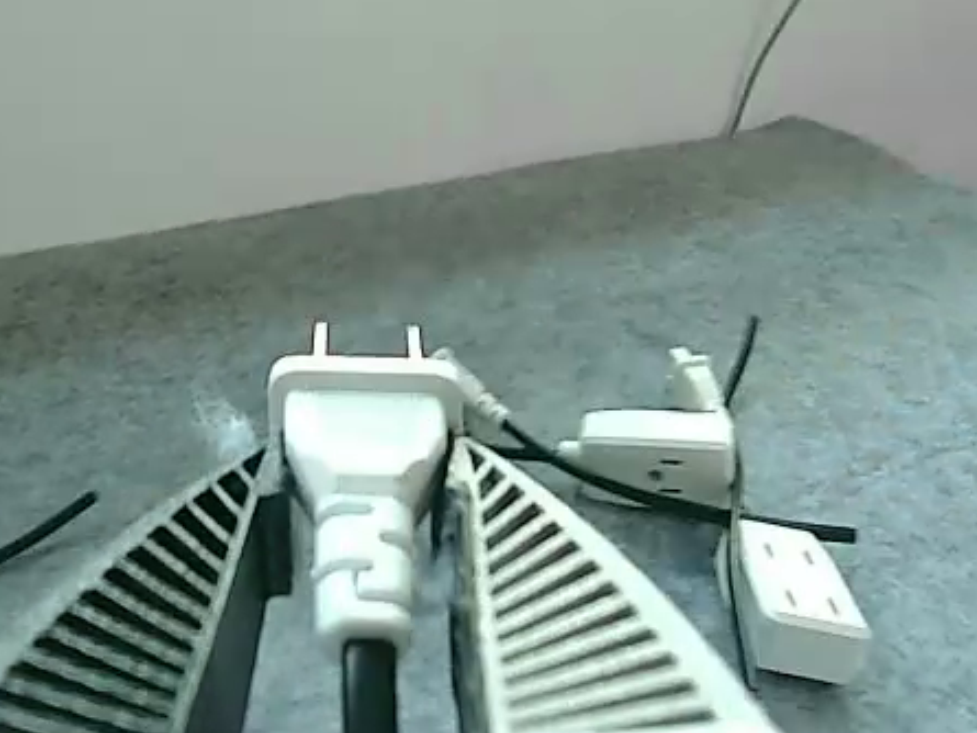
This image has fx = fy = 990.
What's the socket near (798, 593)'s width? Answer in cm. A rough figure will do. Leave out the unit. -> 3
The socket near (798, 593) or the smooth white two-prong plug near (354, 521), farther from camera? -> socket
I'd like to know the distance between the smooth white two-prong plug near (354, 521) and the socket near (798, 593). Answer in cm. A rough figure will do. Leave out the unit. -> 21
